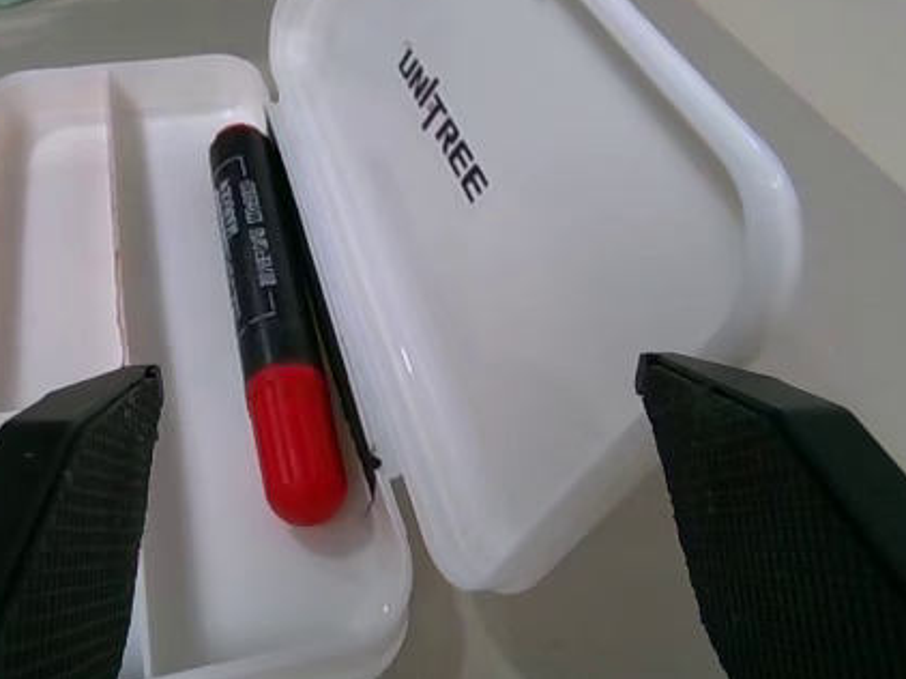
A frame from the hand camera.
* **viewer distance to the red marker near (267, 321):** 18.0 cm
* **the red marker near (267, 321) width across:** 1.7 cm
